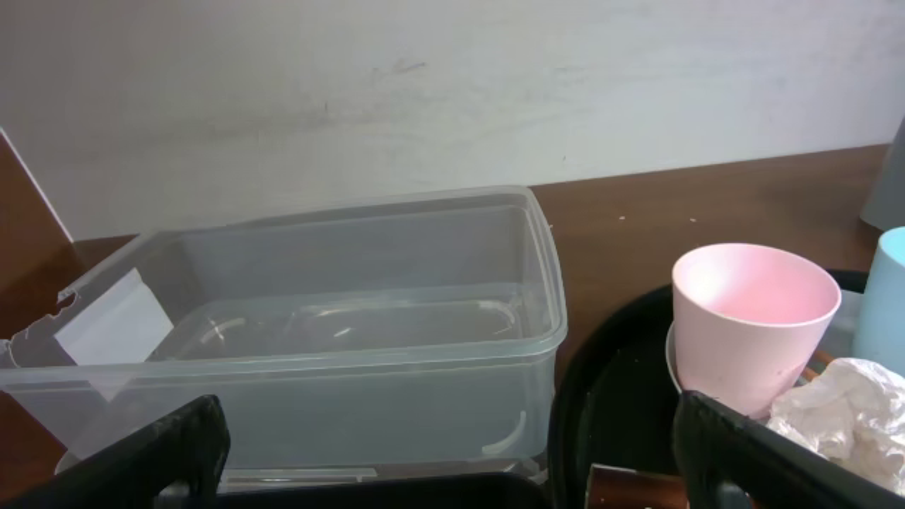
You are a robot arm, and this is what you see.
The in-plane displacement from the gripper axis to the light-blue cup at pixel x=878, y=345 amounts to 25.9 cm to the right and 9.9 cm down.
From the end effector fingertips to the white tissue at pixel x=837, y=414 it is 25.1 cm.
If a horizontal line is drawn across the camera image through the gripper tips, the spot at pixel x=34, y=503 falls below it.
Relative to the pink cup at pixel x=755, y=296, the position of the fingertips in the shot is lower.
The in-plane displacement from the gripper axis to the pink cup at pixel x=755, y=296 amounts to 20.8 cm to the right and 9.1 cm down.
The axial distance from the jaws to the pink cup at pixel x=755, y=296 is 19.9 cm.
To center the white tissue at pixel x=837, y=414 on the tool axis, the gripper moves 20.1 cm to the right and 10.7 cm down.
